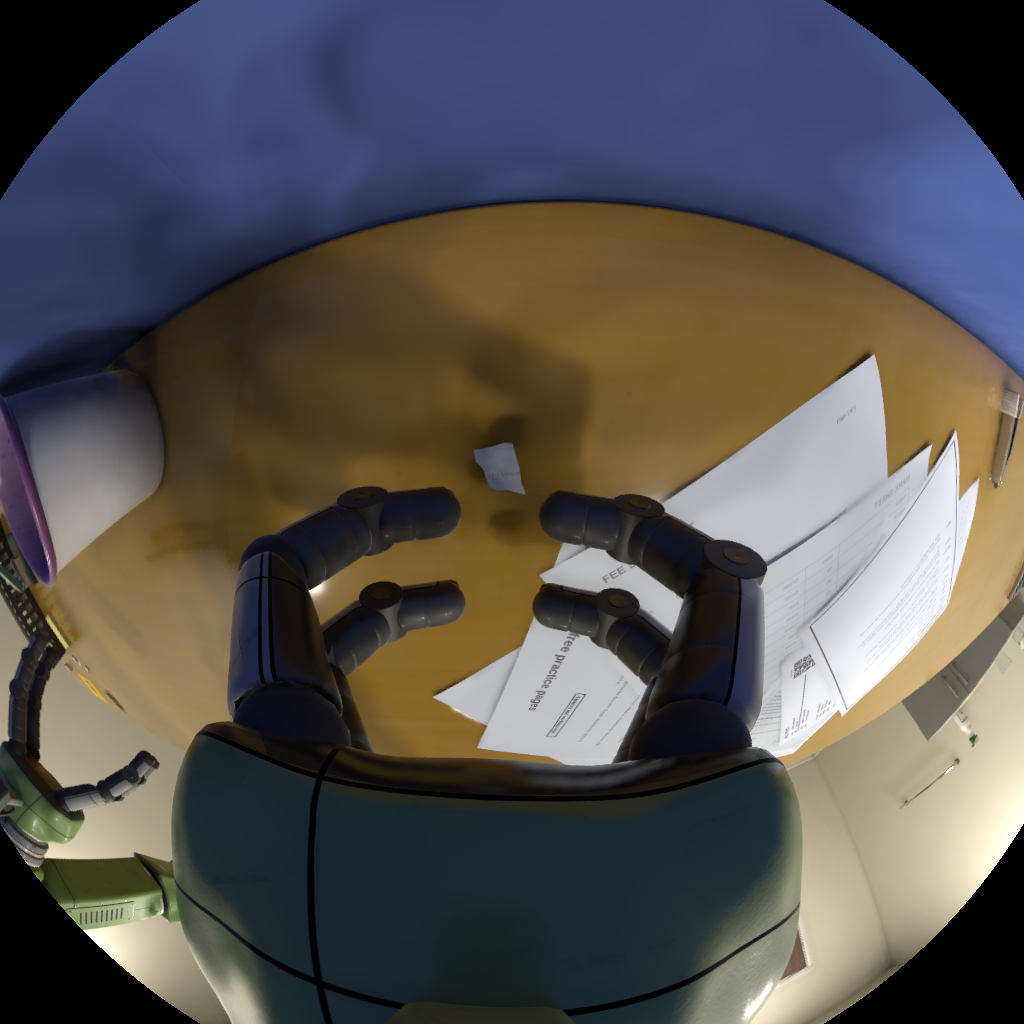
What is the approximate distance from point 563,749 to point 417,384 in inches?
10.27

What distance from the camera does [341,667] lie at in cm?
9.4

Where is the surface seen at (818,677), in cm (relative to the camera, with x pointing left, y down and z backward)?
(-26.9, 14.5, -21.2)

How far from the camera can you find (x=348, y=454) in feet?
0.44

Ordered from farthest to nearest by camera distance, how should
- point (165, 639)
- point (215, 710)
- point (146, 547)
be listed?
point (215, 710)
point (165, 639)
point (146, 547)

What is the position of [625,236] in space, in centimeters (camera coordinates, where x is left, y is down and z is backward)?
(-4.1, -9.9, -9.9)

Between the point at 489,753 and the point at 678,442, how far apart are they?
25.2 cm

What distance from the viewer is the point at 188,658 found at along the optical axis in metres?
0.21

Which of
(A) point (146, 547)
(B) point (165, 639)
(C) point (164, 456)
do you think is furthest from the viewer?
(B) point (165, 639)

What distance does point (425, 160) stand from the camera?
61 millimetres

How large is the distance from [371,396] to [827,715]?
524 millimetres

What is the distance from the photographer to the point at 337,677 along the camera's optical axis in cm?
8.5

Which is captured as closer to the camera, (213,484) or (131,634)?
(213,484)

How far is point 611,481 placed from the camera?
0.14 m

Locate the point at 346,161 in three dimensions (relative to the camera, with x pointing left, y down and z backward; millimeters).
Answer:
(41, -87, -52)

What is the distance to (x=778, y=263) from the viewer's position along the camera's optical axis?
9.6cm

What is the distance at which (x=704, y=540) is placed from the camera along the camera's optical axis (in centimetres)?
8.2

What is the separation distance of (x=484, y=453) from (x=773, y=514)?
0.463ft

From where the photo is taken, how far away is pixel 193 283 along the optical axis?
85 millimetres

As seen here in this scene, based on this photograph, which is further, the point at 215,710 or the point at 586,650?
the point at 215,710

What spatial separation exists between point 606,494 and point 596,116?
130mm

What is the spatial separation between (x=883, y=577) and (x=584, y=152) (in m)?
0.32

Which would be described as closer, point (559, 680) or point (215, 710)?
point (559, 680)
